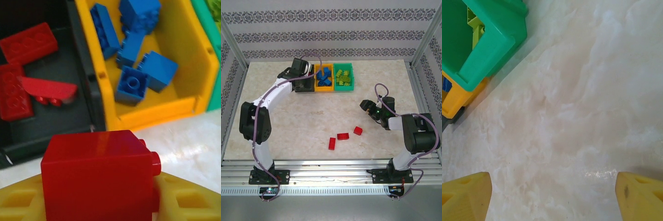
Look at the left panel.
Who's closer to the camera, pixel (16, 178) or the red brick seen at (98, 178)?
The red brick seen at (98, 178).
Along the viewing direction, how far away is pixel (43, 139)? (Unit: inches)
About 7.6 in from the camera.
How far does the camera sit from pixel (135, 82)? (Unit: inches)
Roughly 8.6 in.
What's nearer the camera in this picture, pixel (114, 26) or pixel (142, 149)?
That's pixel (142, 149).
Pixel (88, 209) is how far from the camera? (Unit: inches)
Approximately 2.6 in.
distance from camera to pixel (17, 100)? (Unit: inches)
That's 8.6 in.
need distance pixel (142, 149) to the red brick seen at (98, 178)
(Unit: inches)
The distance is about 0.7 in.
